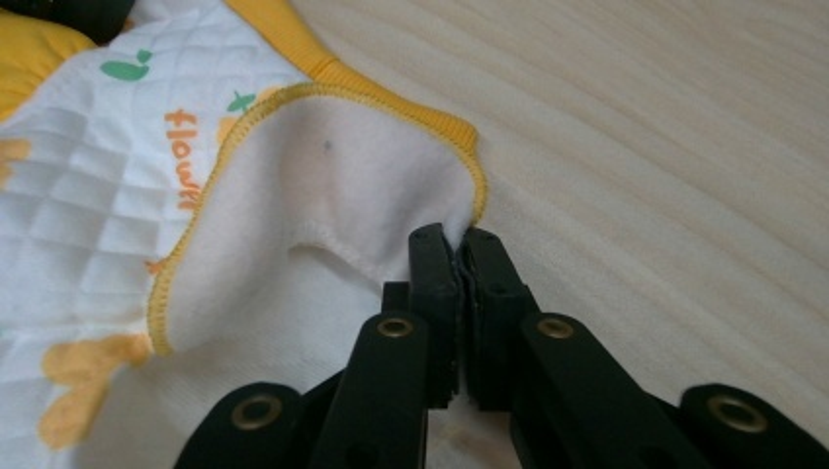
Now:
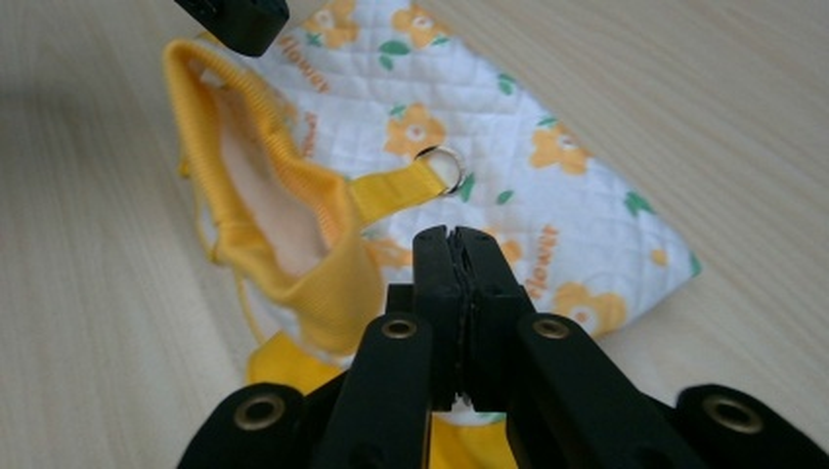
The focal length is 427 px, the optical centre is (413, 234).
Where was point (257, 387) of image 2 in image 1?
on the gripper
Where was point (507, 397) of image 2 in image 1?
on the gripper
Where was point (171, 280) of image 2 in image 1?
out of view
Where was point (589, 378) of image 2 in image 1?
on the gripper
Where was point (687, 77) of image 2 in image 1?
[467, 22]
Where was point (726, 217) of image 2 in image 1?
[539, 265]
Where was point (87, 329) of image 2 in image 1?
out of view
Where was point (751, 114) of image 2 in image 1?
[566, 67]
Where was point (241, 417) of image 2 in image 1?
on the gripper
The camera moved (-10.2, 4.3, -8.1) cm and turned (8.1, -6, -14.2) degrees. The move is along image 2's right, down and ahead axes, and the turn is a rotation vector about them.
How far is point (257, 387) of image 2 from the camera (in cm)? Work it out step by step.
In image 1: it moves with the camera, so can't triangulate
Depth ≈ 6.0 cm
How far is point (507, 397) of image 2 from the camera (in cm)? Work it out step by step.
In image 1: it moves with the camera, so can't triangulate
Depth ≈ 7.6 cm
